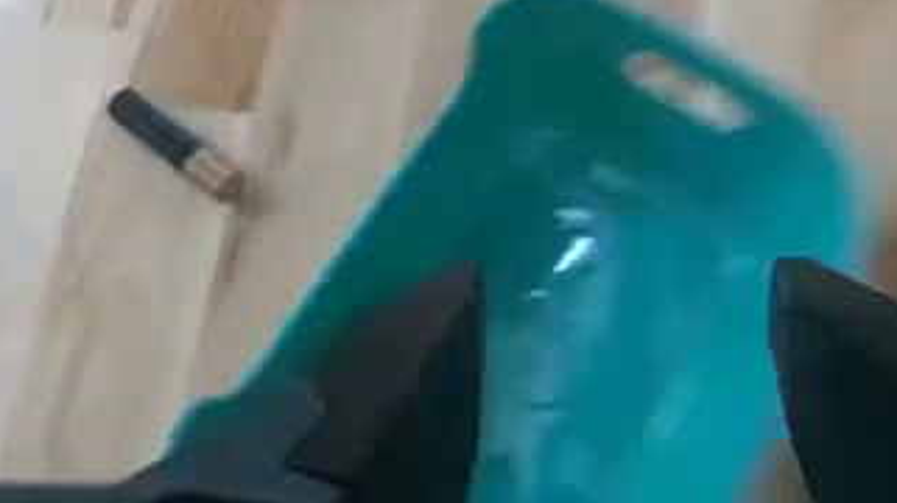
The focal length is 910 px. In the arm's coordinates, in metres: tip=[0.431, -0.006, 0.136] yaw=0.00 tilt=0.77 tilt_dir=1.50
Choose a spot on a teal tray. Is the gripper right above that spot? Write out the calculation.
Teal tray: pixel (618, 174)
Going straight down, the gripper lands at: (565, 436)
Offset right in the picture ≈ 0.016 m
Offset up in the picture ≈ 0.074 m
Picture right, in the arm's axes = (cos(yaw), sin(yaw)) = (cos(0.00), sin(0.00)) = (1.000, 0.000)
Picture up, in the arm's axes = (-sin(yaw), cos(yaw)) = (0.000, 1.000)
Move = offset right × picture right + offset up × picture up = 0.016 × (1.000, 0.000) + 0.074 × (0.000, 1.000) = (0.016, 0.074) m
Target = tip + move = (0.431, -0.006) + (0.016, 0.074) = (0.447, 0.068) m
Length of the move = √(0.016² + 0.074²) = 0.076 m
Lined up (within 0.02 m)? 0.076 ≥ 0.02, so no
